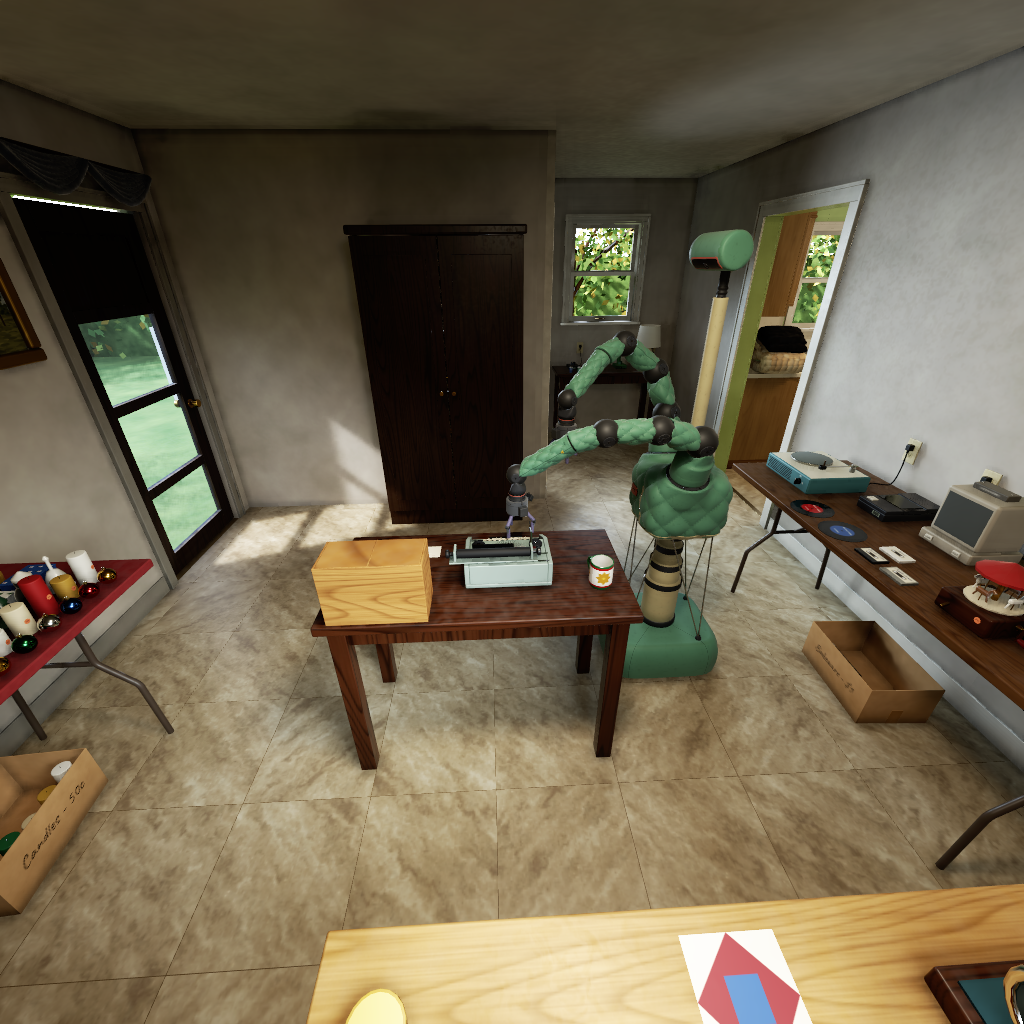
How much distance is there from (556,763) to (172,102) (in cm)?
350.8

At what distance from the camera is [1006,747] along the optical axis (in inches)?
72.36

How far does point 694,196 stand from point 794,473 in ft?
11.633

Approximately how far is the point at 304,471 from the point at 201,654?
1683 mm

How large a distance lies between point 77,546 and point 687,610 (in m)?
3.000

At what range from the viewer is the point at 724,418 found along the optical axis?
4022mm

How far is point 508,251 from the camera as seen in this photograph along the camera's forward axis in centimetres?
268.8

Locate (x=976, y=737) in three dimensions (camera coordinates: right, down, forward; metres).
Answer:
(1.932, 0.938, 1.918)

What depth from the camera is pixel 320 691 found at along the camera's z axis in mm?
2151

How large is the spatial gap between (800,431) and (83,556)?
3.721m

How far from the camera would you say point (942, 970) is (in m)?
0.697

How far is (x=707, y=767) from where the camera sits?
181.3 centimetres

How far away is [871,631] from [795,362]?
2.505 m

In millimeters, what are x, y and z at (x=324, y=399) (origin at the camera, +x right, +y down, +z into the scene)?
(-1389, -833, 3415)

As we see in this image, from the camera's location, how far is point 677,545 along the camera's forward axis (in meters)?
2.048

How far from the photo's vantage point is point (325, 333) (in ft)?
10.504

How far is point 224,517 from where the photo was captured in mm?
3494

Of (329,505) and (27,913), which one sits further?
(329,505)

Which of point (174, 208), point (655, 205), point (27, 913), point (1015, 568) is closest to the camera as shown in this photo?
point (1015, 568)

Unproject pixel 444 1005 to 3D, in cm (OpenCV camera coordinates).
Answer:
(-10.2, 74.9, 70.0)

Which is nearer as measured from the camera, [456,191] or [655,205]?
[456,191]

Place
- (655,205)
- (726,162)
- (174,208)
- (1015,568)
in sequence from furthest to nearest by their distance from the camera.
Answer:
1. (655,205)
2. (726,162)
3. (174,208)
4. (1015,568)
